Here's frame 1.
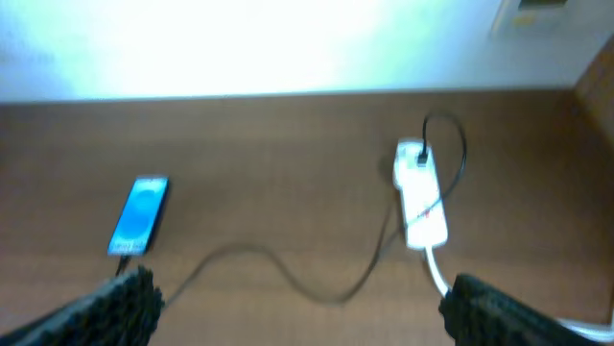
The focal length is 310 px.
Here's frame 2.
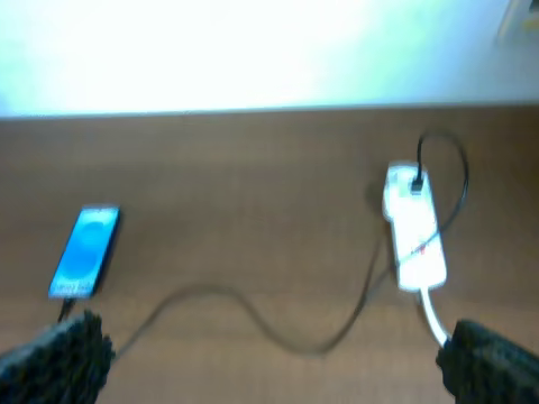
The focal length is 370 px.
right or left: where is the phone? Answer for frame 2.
left
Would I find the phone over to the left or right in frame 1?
left
